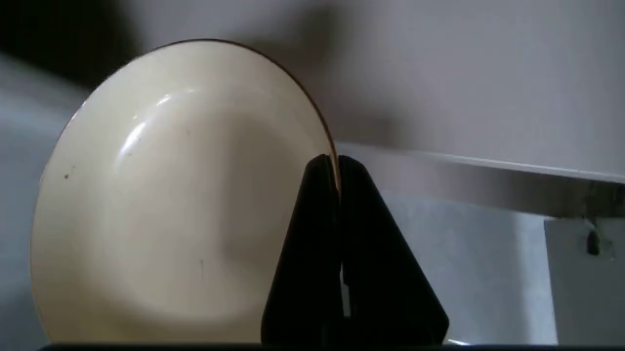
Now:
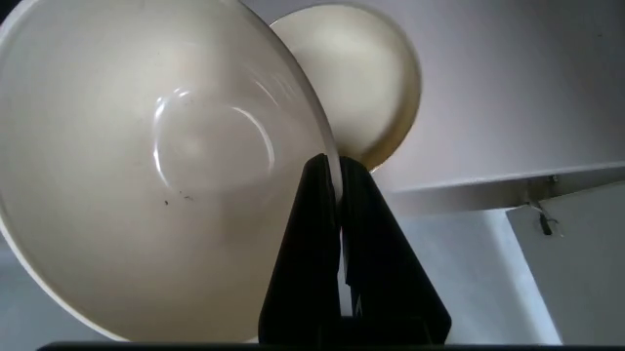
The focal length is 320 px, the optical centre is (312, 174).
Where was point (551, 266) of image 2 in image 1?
[582, 288]
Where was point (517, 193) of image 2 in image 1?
[567, 205]
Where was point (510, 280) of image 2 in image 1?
[521, 289]
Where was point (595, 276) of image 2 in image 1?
out of view
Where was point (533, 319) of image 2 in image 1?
[533, 332]
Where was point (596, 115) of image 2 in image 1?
out of view
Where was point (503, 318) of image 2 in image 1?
[502, 323]
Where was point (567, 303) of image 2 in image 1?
[588, 328]
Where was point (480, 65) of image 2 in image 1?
out of view
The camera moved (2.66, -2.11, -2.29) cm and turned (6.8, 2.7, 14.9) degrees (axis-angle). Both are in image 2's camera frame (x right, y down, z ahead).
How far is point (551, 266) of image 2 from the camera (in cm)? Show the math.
Same point in image 1: (582, 288)
Lens distortion: small
Corrected for the turn = (582, 288) rotated by (-6.8, -2.7, -14.9) degrees = (591, 254)
Disparity in x = 591 - 551 = 40 px
Pixels from centre = 591 - 312 = 279 px
Depth = (focal length * move right - pixels from centre * move ahead) / disparity = (320 * 2.66 - 279 * (-2.29)) / 40 = (851.2 - (-638.91)) / 40 = 1490.11 / 40 = 37.3 cm
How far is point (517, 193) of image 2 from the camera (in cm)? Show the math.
Same point in image 1: (567, 205)
Lens distortion: small
Corrected for the turn = (567, 205) rotated by (-6.8, -2.7, -14.9) degrees = (549, 178)
Disparity in x = 549 - 517 = 32 px
Pixels from centre = 549 - 312 = 237 px
Depth = (focal length * move right - pixels from centre * move ahead) / disparity = (320 * 2.66 - 237 * (-2.29)) / 32 = (851.2 - (-542.73)) / 32 = 1393.93 / 32 = 43.6 cm
